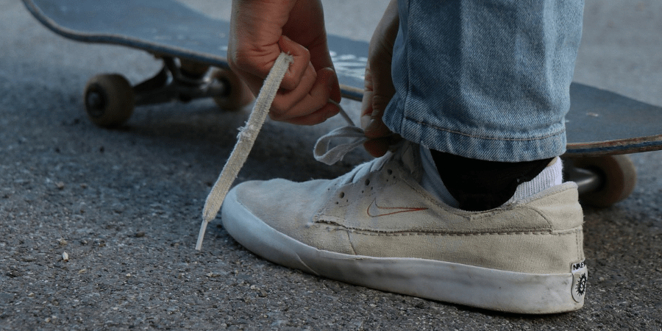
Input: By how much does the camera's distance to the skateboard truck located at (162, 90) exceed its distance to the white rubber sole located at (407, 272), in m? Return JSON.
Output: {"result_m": 0.494}
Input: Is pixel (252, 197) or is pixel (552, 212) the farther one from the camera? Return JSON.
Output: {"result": "pixel (252, 197)"}
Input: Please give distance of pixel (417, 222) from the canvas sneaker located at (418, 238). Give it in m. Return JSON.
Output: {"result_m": 0.012}
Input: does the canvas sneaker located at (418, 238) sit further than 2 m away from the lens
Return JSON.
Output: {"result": false}
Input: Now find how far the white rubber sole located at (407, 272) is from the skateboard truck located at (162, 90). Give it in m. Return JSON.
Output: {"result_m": 0.586}
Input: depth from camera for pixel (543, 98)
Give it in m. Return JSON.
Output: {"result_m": 0.597}
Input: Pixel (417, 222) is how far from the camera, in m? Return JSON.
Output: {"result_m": 0.659}
